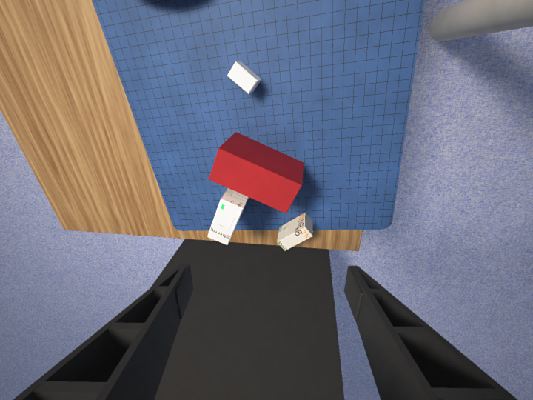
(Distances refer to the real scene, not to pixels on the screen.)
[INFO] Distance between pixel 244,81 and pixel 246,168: 10 cm
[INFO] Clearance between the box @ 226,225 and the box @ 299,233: 7 cm
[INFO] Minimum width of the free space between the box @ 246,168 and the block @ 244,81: 6 cm
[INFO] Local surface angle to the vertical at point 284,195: 90°
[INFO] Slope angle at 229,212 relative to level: 0°
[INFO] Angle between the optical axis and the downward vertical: 30°
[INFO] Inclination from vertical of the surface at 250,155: 0°
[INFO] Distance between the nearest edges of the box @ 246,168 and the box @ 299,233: 5 cm
